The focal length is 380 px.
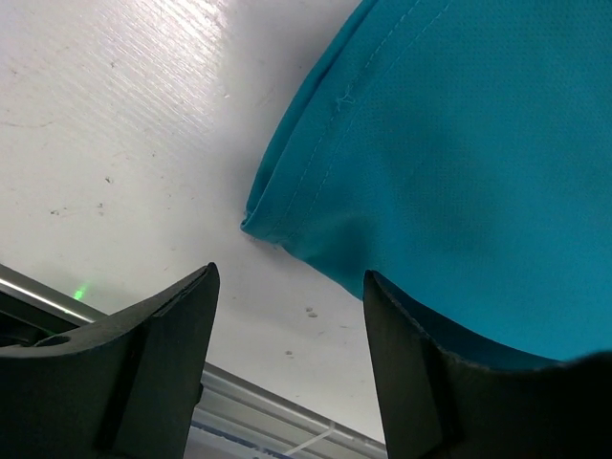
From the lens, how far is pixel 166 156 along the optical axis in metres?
0.150

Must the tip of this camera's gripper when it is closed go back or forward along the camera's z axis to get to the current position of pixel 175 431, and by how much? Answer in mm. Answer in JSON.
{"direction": "back", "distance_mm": 45}

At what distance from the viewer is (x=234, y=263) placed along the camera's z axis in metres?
0.185

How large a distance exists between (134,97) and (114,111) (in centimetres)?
1.1

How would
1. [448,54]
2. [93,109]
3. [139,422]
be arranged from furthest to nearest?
[93,109], [448,54], [139,422]

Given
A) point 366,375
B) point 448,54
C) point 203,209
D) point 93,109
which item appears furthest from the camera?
point 366,375

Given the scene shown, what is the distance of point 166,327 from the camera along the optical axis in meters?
0.097

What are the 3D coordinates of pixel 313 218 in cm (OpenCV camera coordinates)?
(0.4, -0.6, 16.2)

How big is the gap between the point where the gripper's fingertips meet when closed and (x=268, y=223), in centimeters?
2.7

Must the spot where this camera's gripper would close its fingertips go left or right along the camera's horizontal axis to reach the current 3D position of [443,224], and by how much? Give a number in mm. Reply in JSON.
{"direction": "right", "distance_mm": 66}

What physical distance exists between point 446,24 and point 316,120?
5.0 centimetres

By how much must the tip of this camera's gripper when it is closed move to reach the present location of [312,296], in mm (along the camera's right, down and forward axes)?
(10, 16, 47)

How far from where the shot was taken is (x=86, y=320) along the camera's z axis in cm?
21.6

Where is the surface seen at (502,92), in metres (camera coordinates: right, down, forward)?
(0.067, -0.047, 0.125)

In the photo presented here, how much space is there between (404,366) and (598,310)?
16.3 cm

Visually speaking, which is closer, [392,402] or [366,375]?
[392,402]

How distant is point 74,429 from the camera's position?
0.063m

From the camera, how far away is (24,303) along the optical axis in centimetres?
21.0

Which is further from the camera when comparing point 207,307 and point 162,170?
point 162,170

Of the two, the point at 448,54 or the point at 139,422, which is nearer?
the point at 139,422

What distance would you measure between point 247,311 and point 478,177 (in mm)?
134

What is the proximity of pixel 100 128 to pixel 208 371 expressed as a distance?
16.7 centimetres

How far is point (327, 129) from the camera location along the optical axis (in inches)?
5.43

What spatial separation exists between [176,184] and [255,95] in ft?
0.173

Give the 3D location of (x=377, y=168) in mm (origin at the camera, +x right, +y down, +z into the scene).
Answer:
(29, -25, 147)

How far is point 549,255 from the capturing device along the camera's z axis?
0.555 feet

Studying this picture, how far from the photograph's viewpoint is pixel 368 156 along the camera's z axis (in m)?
0.144
